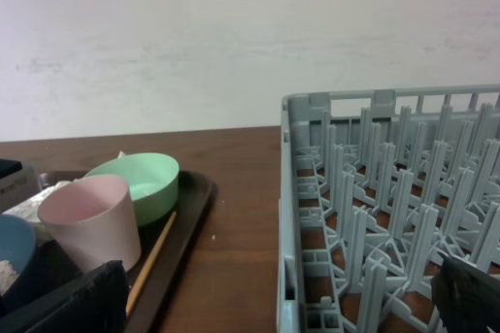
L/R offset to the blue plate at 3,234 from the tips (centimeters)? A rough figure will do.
28 cm left
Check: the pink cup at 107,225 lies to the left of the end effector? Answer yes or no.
yes
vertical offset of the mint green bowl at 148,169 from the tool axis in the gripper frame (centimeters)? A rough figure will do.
11 cm down
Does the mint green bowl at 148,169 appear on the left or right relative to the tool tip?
left
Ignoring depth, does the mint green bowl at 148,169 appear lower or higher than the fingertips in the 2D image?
higher
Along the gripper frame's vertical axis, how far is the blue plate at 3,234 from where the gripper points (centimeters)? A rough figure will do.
12 cm down
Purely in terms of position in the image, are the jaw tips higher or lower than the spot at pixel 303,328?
higher
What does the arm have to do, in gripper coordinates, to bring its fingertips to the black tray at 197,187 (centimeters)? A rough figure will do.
11 cm left / 13 cm down / 31 cm forward
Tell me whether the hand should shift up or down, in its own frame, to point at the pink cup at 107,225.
down
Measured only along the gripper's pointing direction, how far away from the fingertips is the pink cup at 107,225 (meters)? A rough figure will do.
0.15 m
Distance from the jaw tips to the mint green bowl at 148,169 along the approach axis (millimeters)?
323 mm
